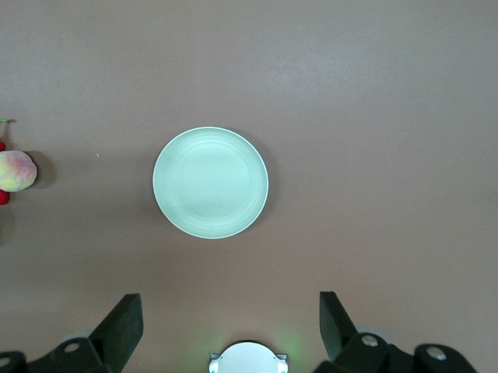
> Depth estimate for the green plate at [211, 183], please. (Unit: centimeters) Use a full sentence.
The green plate at [211, 183] lies at roughly 60.5 cm from the camera.
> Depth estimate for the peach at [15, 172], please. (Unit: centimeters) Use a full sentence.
The peach at [15, 172] lies at roughly 55.3 cm from the camera.
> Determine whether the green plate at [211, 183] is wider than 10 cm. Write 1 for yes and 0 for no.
1
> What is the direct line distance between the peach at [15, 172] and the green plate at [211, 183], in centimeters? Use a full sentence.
The estimated distance from the green plate at [211, 183] to the peach at [15, 172] is 36.0 cm.
